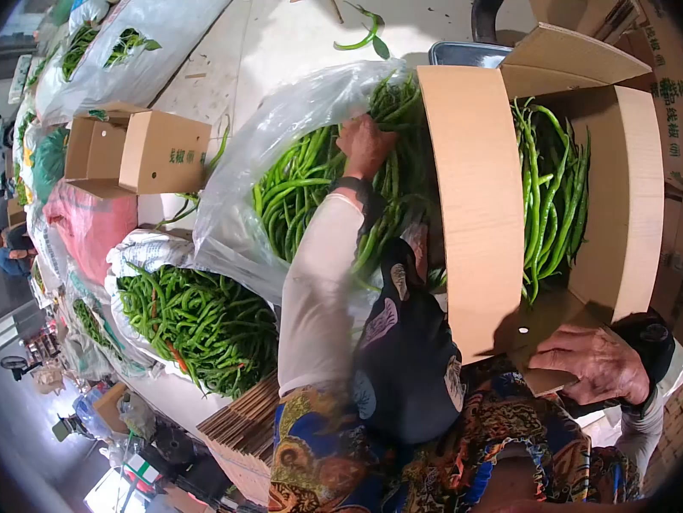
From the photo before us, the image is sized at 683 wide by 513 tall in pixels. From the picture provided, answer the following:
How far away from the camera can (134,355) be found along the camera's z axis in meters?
0.78

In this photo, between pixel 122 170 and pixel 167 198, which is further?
pixel 167 198

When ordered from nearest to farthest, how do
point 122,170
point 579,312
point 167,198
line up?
point 579,312, point 122,170, point 167,198

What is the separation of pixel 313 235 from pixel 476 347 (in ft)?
0.81

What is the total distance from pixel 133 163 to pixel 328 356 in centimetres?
57.6

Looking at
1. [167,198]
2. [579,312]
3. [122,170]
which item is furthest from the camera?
[167,198]

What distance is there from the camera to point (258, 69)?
528 mm

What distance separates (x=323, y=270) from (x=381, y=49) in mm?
528

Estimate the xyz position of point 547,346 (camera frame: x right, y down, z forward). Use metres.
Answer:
(0.237, 0.108, 0.220)

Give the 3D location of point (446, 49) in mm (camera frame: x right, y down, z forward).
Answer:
(206, -396, 360)

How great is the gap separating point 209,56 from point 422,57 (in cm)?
61.4

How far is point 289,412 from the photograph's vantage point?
19.5cm

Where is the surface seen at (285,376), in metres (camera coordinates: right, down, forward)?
(-0.053, 0.116, 0.232)

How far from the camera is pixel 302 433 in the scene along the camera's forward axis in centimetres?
18.1

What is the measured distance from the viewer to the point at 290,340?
25.4cm

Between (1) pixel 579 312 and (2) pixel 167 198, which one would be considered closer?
(1) pixel 579 312

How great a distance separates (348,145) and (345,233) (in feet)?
0.63

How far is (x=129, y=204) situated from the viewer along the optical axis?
0.68 m

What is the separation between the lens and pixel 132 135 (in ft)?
1.35

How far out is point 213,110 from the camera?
0.60 m

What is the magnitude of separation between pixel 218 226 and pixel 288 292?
0.44 meters

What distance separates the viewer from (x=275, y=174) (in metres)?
0.55
